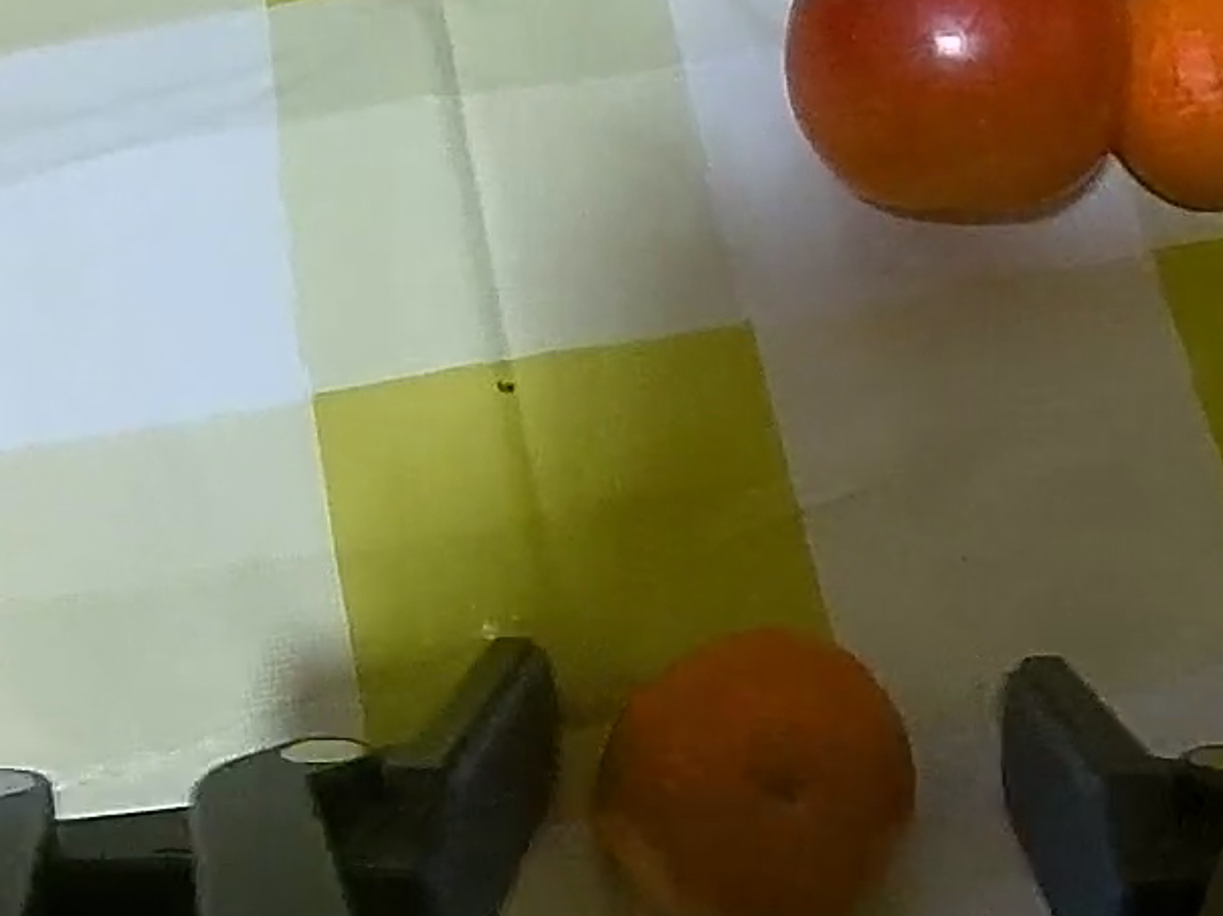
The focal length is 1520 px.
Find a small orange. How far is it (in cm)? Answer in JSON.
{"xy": [757, 779], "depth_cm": 14.0}
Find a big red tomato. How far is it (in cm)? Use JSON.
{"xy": [955, 39], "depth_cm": 16.9}
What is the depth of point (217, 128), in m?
0.188
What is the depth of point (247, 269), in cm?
18.1
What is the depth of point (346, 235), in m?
0.185
